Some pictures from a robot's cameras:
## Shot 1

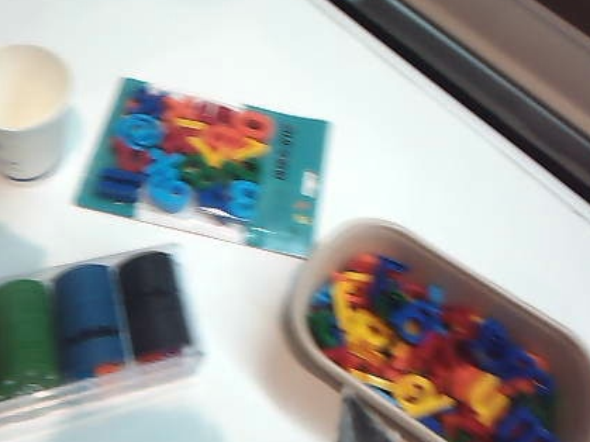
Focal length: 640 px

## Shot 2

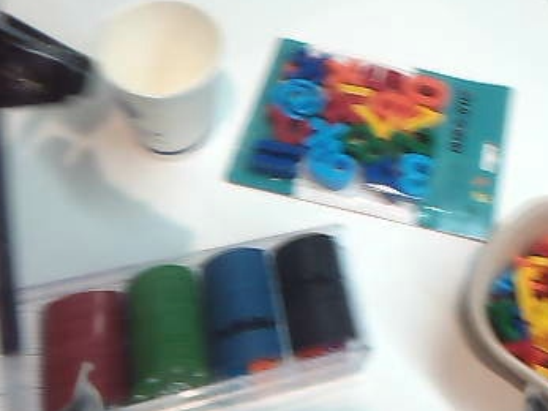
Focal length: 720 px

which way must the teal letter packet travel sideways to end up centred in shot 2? Left.
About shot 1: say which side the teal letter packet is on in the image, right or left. Left.
